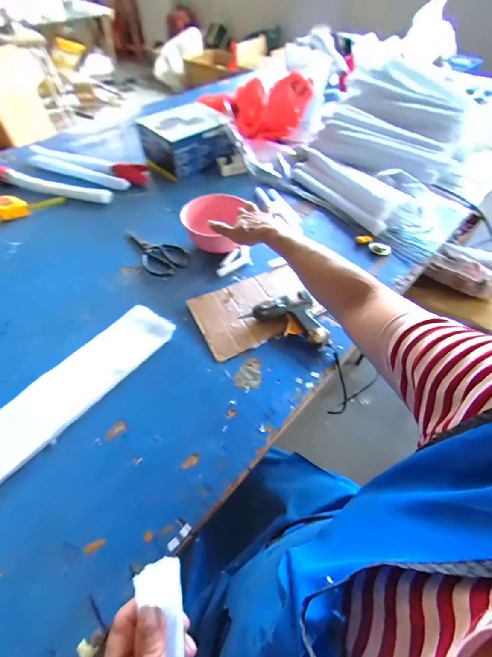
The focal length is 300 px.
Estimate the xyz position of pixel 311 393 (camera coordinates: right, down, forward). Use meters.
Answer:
(0.104, 0.102, 0.470)

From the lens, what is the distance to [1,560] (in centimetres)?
34.7

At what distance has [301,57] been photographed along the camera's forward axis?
0.97 metres

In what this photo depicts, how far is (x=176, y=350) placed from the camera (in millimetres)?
506

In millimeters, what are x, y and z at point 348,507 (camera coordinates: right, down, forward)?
(94, 164, 273)

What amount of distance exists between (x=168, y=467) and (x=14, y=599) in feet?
0.66

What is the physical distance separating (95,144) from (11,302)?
2.539 feet

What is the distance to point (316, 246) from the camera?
44.9 centimetres

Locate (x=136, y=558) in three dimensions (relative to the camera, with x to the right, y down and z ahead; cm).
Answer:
(-12.6, 26.6, 34.5)

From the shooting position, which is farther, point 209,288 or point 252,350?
point 209,288

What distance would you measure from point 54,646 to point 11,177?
95.4cm

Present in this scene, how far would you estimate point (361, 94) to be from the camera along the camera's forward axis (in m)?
0.91

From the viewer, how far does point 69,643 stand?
303 millimetres

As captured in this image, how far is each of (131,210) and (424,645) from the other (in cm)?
84.3

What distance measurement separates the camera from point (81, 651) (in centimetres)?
29.9

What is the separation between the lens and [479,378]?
22.1cm

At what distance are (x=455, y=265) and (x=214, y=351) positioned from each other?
0.72 meters

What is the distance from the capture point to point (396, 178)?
0.74 metres

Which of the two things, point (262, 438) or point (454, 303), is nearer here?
point (262, 438)

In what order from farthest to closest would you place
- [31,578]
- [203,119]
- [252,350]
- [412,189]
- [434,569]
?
[203,119] > [412,189] > [252,350] > [31,578] > [434,569]

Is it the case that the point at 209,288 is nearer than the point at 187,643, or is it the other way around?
the point at 187,643

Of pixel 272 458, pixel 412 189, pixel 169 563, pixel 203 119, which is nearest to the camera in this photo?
pixel 169 563

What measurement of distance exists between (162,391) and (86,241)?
0.44 meters
